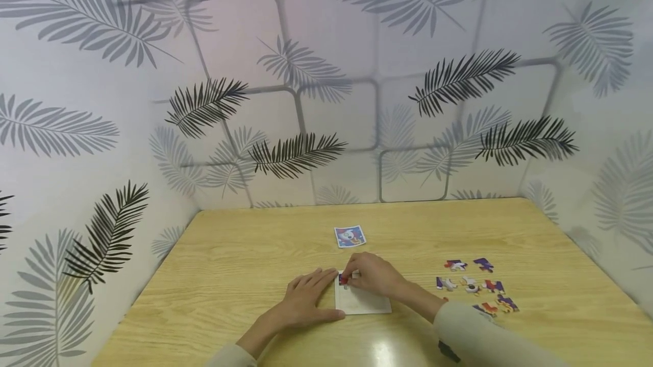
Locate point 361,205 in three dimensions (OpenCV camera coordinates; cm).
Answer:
(10.9, 7.3, 79.6)

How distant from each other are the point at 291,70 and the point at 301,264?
49.7 centimetres

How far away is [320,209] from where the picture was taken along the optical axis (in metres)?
0.804

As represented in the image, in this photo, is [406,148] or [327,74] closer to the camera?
[327,74]

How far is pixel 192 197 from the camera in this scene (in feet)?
2.711

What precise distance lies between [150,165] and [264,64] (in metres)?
0.390

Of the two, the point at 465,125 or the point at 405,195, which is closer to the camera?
the point at 465,125

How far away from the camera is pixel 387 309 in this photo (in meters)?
0.516

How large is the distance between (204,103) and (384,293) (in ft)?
1.997

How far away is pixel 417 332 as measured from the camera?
474 mm

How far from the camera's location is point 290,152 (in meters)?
0.722

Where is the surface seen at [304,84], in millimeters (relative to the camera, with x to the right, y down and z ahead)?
(-48, -255, 612)

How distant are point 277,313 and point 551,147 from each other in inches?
29.04

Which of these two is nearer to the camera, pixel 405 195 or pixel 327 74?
pixel 327 74

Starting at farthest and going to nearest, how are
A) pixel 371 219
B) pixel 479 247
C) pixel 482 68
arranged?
pixel 371 219 → pixel 479 247 → pixel 482 68

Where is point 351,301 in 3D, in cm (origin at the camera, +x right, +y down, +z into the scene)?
(5.3, 26.4, 53.6)

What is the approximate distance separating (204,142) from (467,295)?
2.399 feet

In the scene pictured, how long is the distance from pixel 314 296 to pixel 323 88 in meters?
0.500

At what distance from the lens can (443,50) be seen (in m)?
0.558

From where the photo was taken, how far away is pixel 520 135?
65.7cm

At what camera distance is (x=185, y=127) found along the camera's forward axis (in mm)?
675

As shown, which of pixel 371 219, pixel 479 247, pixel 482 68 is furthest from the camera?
pixel 371 219

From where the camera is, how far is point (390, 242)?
2.174 feet
